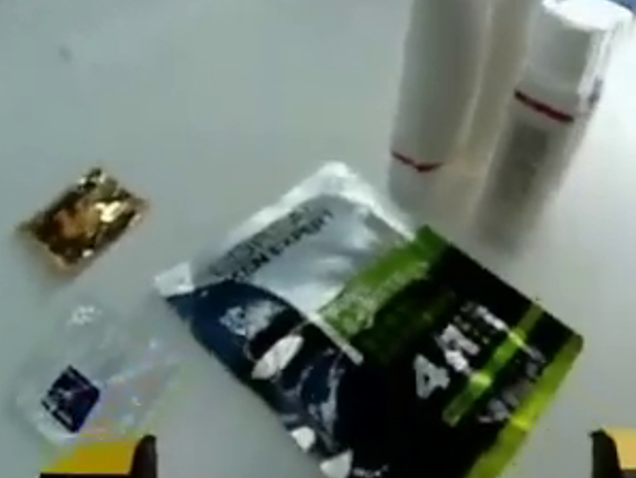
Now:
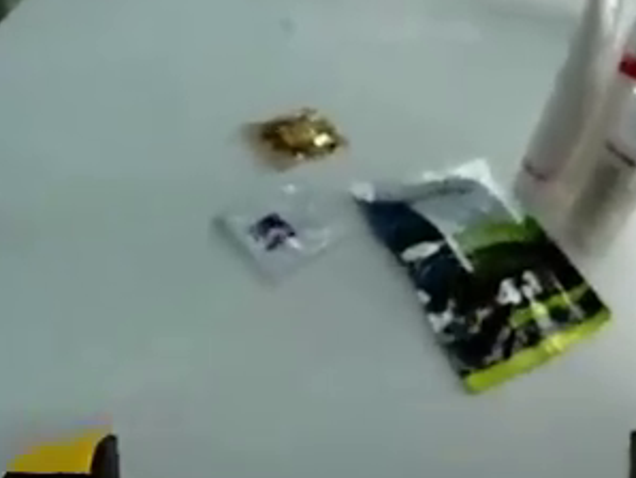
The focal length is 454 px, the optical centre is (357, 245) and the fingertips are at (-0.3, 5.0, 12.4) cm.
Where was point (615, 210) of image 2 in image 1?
[550, 184]
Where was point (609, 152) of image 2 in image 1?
[523, 105]
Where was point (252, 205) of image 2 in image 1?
[42, 361]
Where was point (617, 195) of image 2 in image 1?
[551, 165]
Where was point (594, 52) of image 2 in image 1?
out of view
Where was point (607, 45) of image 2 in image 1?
out of view
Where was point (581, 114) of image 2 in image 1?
[463, 52]
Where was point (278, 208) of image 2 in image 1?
[73, 354]
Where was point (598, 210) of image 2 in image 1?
[526, 191]
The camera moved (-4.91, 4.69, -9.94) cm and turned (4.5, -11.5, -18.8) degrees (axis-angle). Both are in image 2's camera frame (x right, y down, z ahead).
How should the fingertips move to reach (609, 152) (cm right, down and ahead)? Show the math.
Same point in image 1: (523, 105)
Lens distortion: too large to triangulate
Depth ≈ 25.1 cm
Right of the camera ≈ 15.9 cm
Down from the camera ≈ -5.9 cm
Offset = (right, down, depth) − fingertips = (15.9, -5.9, 25.1) − (-0.3, 5.0, 12.4) = (16.2, -10.9, 12.7) cm
Between the fingers? no
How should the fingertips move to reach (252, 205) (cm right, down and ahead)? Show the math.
Same point in image 1: (42, 361)
Lens distortion: too large to triangulate
Depth ≈ 28.2 cm
Right of the camera = (x − centre x) × depth ÷ focal length = (252 − 357) × 28.2 ÷ 454 = -6.5 cm
Down from the camera = (y − centre y) × depth ÷ focal length = (205 − 245) × 28.2 ÷ 454 = -2.5 cm
Offset = (right, down, depth) − fingertips = (-6.5, -2.5, 28.2) − (-0.3, 5.0, 12.4) = (-6.2, -7.5, 15.8) cm
Between the fingers? no
